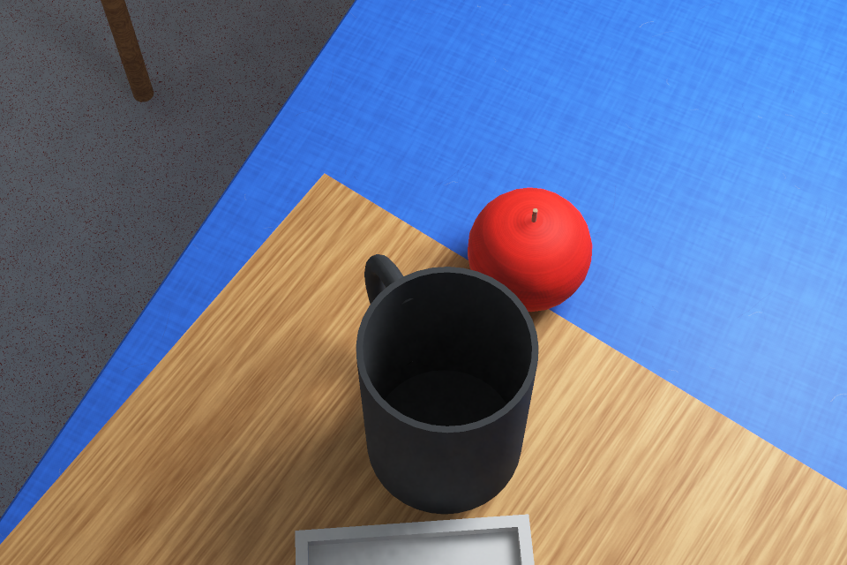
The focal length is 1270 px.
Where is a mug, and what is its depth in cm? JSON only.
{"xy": [444, 377], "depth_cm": 68.1}
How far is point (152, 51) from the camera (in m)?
1.781
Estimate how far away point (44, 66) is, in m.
1.769
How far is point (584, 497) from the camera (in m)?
0.654
